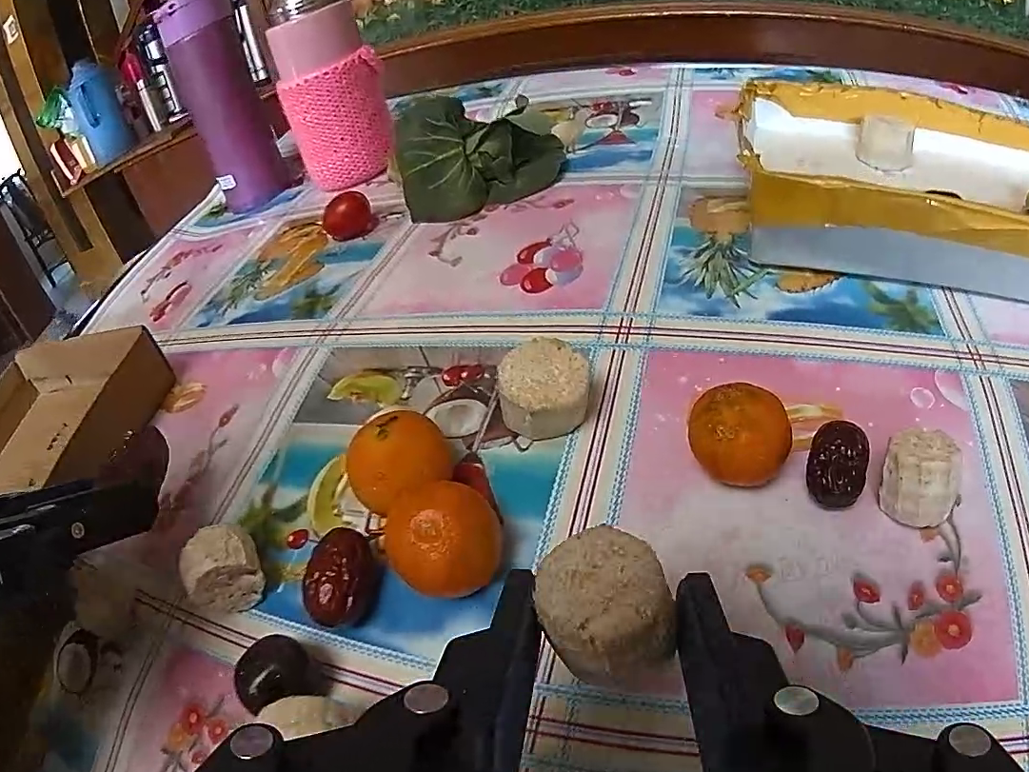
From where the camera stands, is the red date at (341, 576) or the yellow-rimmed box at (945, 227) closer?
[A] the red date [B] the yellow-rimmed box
A

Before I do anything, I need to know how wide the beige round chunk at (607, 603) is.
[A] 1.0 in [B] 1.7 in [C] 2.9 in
A

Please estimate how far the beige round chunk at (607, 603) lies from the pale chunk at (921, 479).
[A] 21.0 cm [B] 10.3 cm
B

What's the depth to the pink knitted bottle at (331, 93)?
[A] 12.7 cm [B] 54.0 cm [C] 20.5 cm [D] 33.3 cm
D

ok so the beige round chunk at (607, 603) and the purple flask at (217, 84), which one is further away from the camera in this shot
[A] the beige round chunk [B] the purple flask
B

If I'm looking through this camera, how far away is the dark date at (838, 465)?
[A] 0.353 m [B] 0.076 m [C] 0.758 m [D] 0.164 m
D

